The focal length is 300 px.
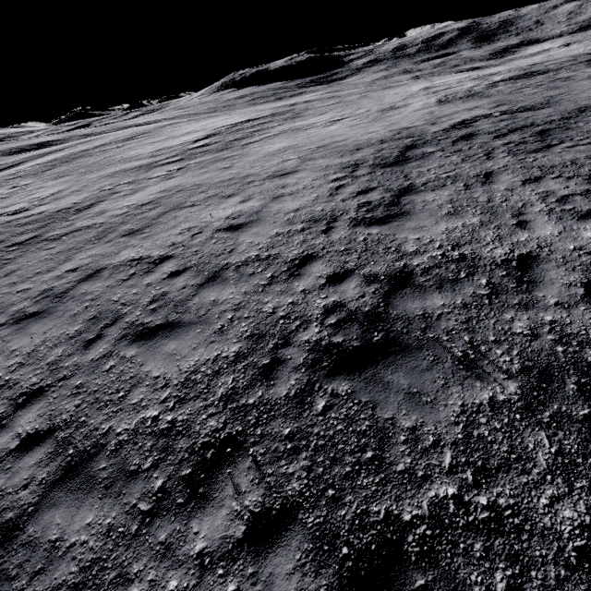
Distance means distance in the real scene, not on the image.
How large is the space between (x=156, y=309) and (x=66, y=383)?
81.0 inches

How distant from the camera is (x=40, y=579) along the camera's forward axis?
3.36m

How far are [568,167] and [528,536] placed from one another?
8744 mm

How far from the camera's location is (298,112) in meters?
27.1

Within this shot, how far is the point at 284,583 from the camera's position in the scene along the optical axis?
2.95 metres

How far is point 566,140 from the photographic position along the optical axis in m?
8.91

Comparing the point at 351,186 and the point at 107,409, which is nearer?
the point at 107,409

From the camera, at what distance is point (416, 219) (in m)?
7.06

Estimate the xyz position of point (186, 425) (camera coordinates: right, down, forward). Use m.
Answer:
(-1.59, 1.90, 4.33)

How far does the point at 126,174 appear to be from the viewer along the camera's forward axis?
61.7 ft

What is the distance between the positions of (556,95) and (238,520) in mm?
19707

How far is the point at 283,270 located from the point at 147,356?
3.22 meters

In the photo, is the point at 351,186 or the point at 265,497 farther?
the point at 351,186

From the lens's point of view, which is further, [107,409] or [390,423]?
[107,409]

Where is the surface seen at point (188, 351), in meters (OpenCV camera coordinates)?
(-1.95, 1.02, 5.40)

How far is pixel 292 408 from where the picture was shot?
13.8ft

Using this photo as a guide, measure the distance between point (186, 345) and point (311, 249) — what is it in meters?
3.45

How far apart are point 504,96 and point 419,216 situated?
1432 cm

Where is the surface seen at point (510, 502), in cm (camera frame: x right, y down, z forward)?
(221, 213, 304)

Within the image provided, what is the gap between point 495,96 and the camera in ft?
52.4

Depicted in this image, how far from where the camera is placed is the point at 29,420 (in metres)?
5.02

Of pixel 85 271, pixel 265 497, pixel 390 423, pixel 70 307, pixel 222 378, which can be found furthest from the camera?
pixel 85 271

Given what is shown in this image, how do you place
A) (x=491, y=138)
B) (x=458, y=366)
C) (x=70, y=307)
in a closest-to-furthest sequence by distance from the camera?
(x=458, y=366), (x=70, y=307), (x=491, y=138)
